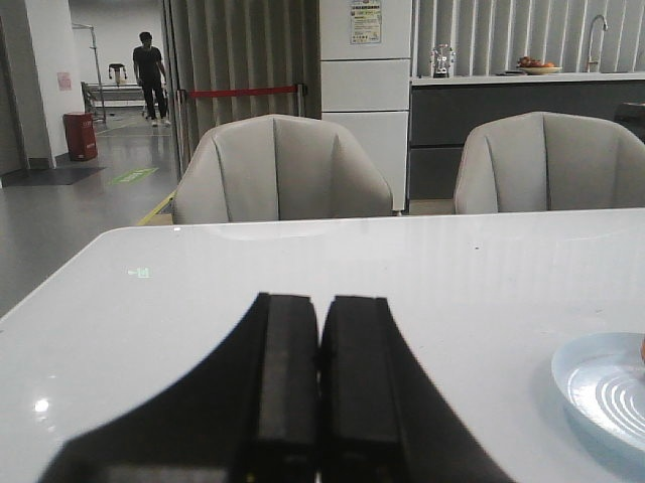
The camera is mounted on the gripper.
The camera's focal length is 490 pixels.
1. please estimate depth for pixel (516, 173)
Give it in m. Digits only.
1.108
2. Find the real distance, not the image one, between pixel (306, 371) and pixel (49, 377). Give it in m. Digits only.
0.464
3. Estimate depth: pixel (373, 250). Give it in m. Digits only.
0.763
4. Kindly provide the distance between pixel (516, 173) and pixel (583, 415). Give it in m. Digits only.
0.818
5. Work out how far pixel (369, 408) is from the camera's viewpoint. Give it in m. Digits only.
0.078
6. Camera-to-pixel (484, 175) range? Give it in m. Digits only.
1.076
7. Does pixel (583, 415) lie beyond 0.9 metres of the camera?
no
